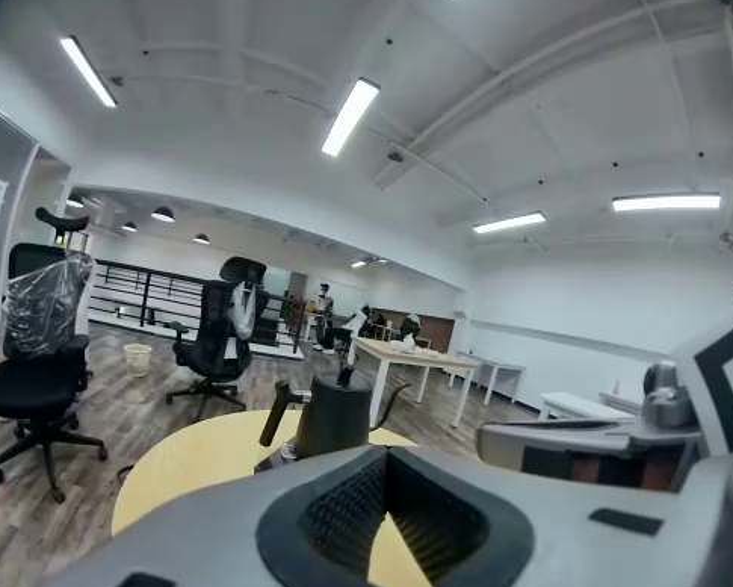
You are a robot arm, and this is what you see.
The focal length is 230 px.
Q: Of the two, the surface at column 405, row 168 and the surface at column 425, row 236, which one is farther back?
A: the surface at column 425, row 236
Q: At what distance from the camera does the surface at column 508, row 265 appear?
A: ~4.40 m
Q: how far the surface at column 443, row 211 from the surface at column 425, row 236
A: ~0.65 m
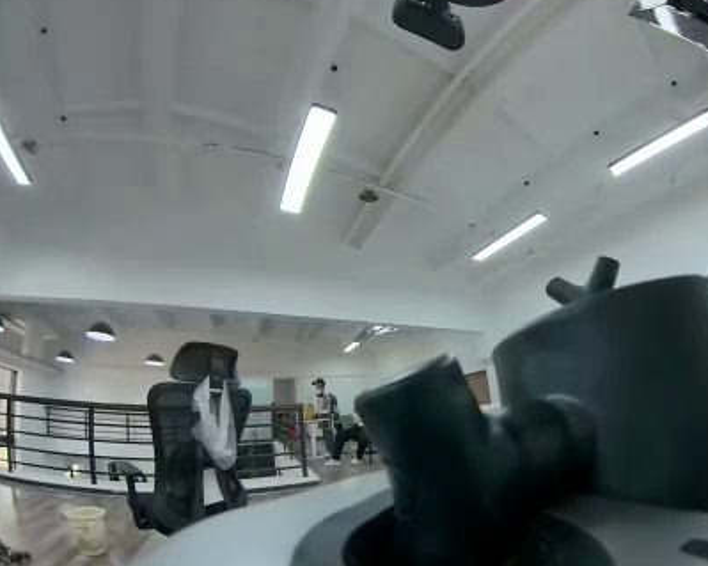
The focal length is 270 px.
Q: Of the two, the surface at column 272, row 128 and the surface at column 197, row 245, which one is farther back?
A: the surface at column 197, row 245
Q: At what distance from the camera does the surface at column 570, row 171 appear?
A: ~2.84 m
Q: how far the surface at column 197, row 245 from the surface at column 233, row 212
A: ~0.68 m
